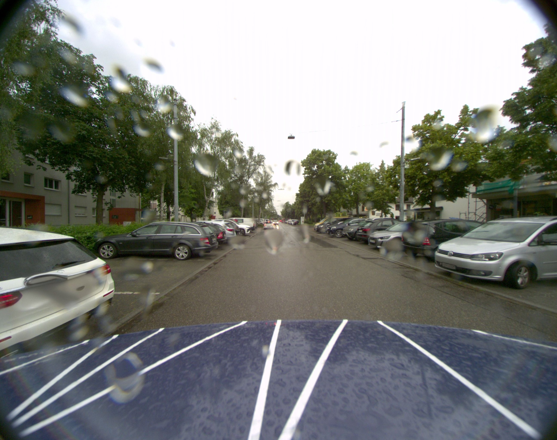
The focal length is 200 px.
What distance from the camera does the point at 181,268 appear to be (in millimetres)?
6796

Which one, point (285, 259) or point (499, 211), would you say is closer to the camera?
point (285, 259)

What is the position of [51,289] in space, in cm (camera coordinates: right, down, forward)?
(-258, 76, 221)

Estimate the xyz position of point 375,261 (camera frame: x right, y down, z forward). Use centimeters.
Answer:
(407, 167, 830)

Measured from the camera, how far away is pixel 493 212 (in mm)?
18778

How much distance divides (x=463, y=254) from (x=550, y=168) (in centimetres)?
1276

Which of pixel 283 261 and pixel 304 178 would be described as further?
pixel 304 178

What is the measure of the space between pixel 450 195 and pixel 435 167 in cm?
372

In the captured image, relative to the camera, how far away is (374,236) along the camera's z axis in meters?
10.4

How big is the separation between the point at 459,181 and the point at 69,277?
81.7 feet

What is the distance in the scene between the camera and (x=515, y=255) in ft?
14.6

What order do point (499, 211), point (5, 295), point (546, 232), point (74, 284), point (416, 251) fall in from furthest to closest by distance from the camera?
point (499, 211), point (416, 251), point (546, 232), point (74, 284), point (5, 295)

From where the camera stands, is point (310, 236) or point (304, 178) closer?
point (310, 236)

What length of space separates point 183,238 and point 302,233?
1783cm

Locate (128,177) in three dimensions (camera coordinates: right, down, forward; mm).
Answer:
(-16845, -4932, 21848)

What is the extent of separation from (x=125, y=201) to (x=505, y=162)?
145ft

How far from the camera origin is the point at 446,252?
5512 mm

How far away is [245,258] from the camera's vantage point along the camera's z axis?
889 cm

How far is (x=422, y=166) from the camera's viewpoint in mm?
16244

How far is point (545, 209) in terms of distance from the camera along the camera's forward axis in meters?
16.1

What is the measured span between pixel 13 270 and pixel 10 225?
67.3 feet

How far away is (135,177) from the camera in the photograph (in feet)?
67.6

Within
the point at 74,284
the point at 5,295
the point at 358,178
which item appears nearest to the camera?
the point at 5,295
